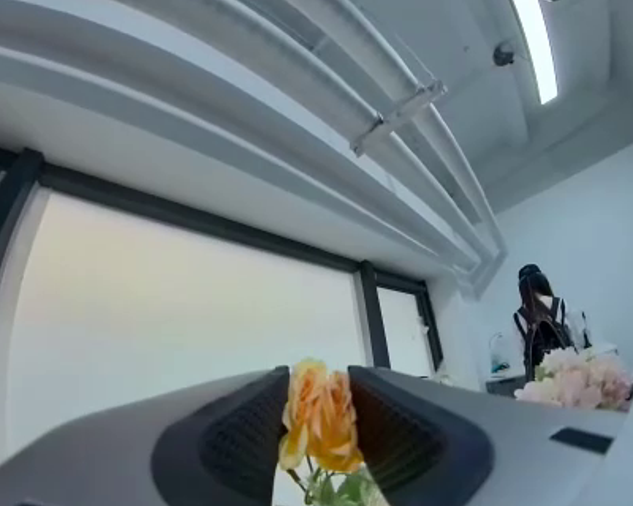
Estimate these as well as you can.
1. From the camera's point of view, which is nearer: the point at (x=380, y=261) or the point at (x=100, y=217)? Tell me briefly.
The point at (x=100, y=217), it seems.
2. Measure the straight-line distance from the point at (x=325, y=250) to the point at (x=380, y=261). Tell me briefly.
About 46 cm.
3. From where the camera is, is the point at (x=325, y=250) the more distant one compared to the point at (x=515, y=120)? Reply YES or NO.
NO
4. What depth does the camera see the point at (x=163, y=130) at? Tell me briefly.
58 cm from the camera.
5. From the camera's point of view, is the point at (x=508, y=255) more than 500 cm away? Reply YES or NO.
NO
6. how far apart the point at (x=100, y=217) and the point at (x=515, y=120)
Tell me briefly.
approx 384 cm
